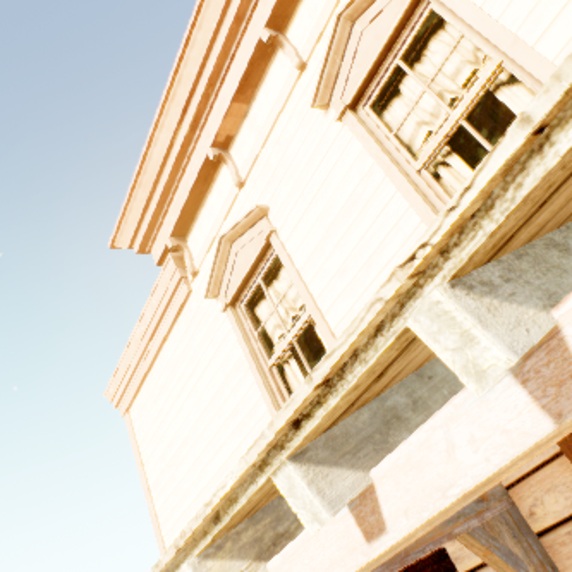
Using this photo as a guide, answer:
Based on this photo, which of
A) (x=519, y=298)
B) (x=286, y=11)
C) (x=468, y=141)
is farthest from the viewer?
(x=468, y=141)

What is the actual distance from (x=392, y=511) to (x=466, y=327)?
0.73 m

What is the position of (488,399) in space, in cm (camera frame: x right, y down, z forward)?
(45, 24, 128)

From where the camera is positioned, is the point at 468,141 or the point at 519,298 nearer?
the point at 519,298

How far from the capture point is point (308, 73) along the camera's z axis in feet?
15.6

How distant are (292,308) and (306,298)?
2.21ft

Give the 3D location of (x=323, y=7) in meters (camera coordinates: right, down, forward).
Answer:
(0.32, -2.39, 4.50)

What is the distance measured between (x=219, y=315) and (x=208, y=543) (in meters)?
4.35

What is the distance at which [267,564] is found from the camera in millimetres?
2010

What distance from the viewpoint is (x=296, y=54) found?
15.6 ft

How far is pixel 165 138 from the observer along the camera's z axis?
19.9 feet

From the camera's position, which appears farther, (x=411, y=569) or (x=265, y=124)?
(x=411, y=569)

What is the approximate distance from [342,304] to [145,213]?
3.37 meters

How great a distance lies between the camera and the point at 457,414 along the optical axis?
134 cm

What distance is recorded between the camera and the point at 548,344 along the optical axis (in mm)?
1159

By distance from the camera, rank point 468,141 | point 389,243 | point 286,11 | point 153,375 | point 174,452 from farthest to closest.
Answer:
point 153,375, point 174,452, point 468,141, point 286,11, point 389,243

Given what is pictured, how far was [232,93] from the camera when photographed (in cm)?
535

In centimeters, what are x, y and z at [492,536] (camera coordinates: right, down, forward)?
(113, 136, 326)

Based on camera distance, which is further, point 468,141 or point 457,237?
point 468,141

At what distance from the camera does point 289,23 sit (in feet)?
16.2

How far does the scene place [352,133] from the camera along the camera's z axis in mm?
4301

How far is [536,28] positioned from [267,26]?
257 centimetres

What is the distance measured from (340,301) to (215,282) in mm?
1911
